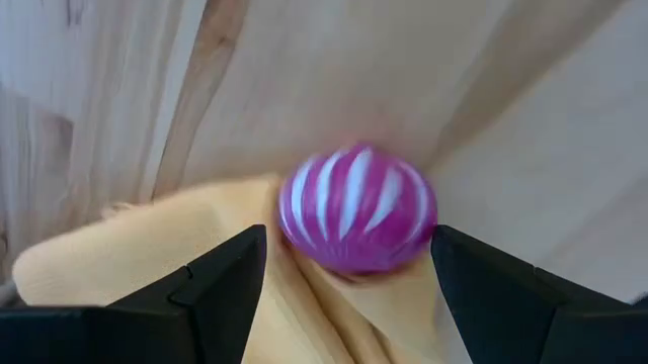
[INFO] the magenta striped onion real width: 2.2 inches
[INFO] the magenta striped onion camera range: 4.2 inches
